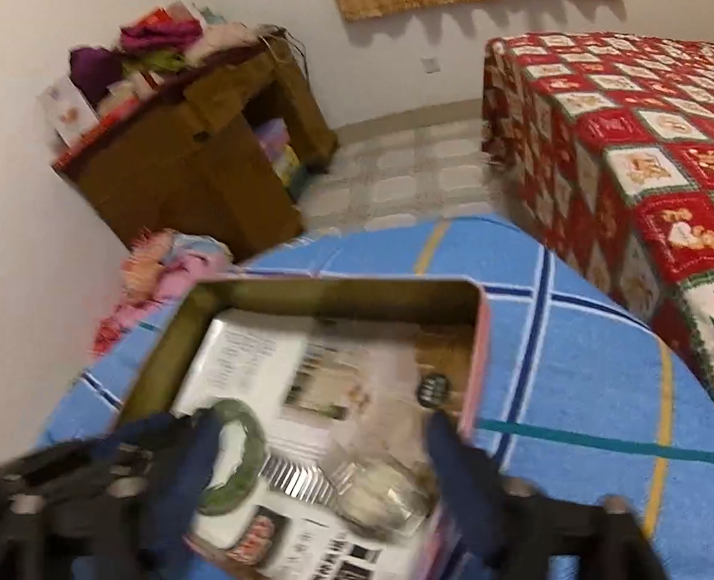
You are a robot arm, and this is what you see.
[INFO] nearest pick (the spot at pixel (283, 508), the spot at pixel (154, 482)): The spot at pixel (154, 482).
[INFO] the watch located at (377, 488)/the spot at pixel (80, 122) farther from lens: The spot at pixel (80, 122).
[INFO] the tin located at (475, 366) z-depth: 12.9 cm.
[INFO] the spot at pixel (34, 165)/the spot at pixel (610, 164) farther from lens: The spot at pixel (34, 165).
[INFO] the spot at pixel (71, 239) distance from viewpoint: 100.9 cm.
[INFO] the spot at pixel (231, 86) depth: 103.8 cm.
